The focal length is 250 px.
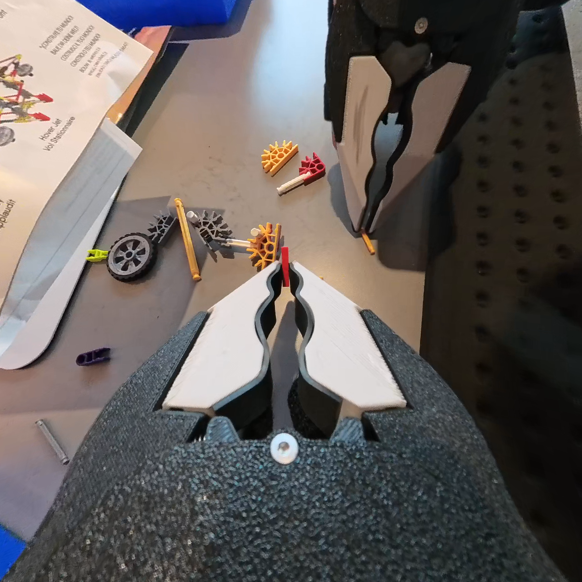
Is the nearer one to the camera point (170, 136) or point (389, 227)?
point (389, 227)

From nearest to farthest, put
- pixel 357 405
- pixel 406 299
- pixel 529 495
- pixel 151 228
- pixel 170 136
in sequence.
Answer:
pixel 357 405 → pixel 529 495 → pixel 406 299 → pixel 151 228 → pixel 170 136

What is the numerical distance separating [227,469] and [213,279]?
0.172 meters

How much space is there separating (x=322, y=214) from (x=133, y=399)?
18.8 cm

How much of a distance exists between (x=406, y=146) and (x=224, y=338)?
15.8 cm

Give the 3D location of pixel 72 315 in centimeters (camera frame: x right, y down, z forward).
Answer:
(-18.7, 2.1, 21.2)

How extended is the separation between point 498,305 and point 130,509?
0.191 metres

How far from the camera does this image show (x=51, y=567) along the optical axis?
38 mm

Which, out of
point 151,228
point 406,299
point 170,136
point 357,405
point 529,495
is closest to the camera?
point 357,405

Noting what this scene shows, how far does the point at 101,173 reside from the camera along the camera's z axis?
180 mm

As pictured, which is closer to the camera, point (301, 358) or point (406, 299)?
point (301, 358)

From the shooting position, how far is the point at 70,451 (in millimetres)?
176

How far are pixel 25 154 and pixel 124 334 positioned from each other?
0.136 m

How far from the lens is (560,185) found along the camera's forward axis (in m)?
0.172

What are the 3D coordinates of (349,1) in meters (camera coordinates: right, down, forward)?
(0.029, -0.144, 0.123)

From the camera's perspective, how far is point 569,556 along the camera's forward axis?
0.113 metres

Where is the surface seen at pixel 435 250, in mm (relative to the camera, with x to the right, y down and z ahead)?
(104, -29, 178)

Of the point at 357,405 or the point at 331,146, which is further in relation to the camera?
the point at 331,146

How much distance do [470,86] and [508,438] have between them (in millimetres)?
189

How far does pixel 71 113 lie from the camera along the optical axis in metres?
0.114

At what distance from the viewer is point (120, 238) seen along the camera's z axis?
0.223 metres

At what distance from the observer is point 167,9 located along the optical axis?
314mm

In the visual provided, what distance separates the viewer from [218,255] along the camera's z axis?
0.213 meters
